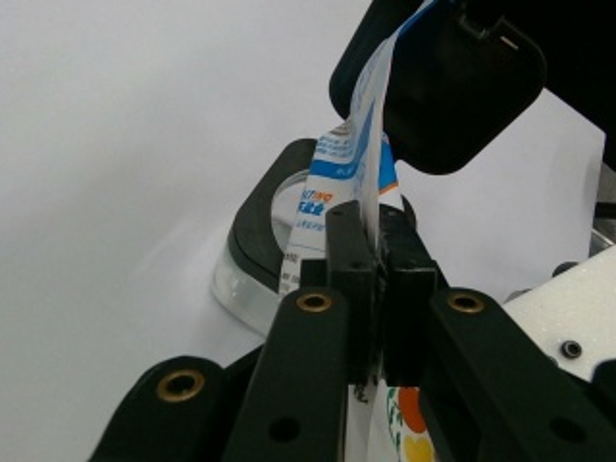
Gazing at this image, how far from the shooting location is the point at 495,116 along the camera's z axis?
6.64 inches

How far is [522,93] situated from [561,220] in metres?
0.250

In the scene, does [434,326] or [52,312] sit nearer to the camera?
[434,326]

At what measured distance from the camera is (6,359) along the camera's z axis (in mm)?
195

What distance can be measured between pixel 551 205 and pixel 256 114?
0.269m

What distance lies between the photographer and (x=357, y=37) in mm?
173

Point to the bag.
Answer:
[357, 160]

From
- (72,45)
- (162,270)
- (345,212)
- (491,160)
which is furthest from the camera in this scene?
(491,160)

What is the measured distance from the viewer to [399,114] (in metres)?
0.185

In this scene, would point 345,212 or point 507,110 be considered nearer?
point 345,212

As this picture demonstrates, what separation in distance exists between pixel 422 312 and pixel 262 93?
0.264m

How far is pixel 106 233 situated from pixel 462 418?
8.47 inches

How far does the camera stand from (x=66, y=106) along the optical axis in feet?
0.841

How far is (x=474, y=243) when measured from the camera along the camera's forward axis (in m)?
0.316

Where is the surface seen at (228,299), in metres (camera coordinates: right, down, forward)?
(-0.042, 0.036, 0.224)

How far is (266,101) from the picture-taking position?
0.309 meters

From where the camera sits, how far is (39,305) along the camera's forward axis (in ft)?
0.683

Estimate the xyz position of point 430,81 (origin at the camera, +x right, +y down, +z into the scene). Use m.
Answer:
(0.051, -0.062, 0.171)
